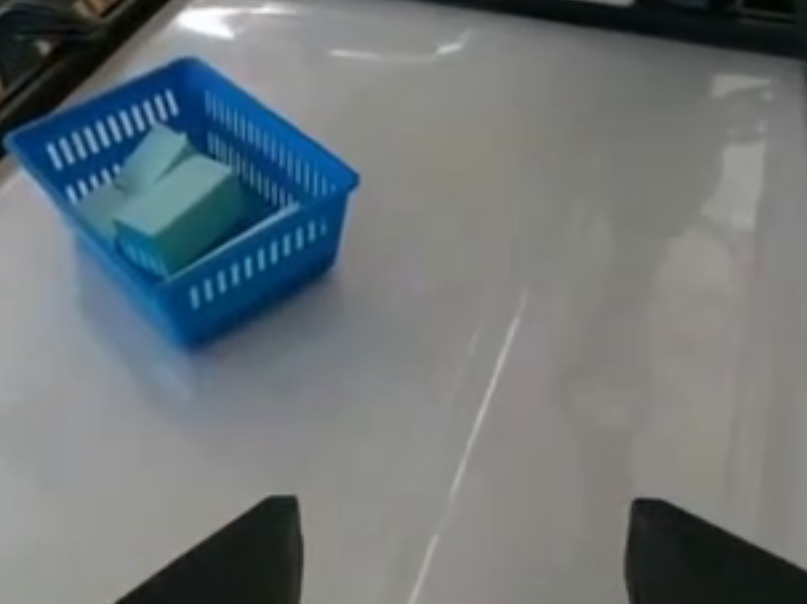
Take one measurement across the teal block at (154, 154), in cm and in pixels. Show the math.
Real span ≈ 4.4 cm
Endpoints: (116, 182), (181, 136)
Apparent span = √((181 - 116)² + (182 - 136)²) = 80 px
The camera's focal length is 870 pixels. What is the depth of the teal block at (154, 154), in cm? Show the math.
Distance = focal length · real span / apparent span = 870 · 4.4 / 80 = 47.9 cm
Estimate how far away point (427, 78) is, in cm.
54.9
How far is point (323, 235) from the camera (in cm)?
41.5
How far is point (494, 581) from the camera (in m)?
0.33
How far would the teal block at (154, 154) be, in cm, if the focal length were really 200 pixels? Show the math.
Distance = focal length · real span / apparent span = 200 · 4.4 / 80 = 11.0 cm
